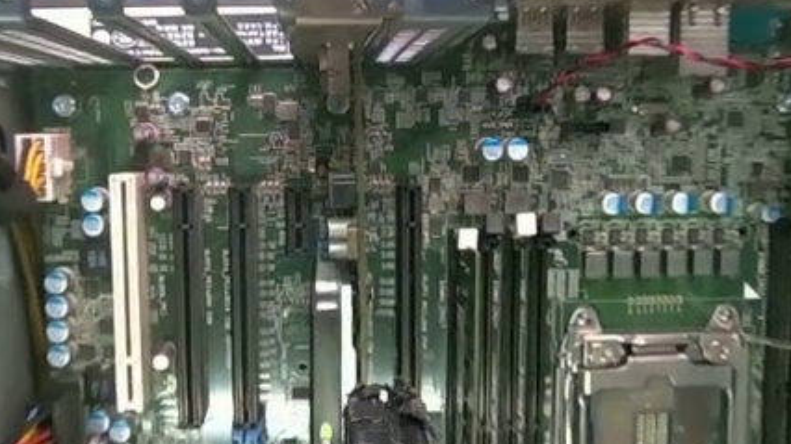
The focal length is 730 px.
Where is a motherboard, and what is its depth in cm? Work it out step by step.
Location: (522, 225)
Endpoints: (45, 257), (767, 266)
Size in pixels = √((767 − 45)² + (266 − 257)²) = 722 px
Physical size ≈ 27.4 cm
Depth = focal length × physical size / size in pixels = 730 × 27.4 / 722 = 27.7 cm
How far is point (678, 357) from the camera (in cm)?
27.8
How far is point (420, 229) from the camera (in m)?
0.265
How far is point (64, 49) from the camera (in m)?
0.214
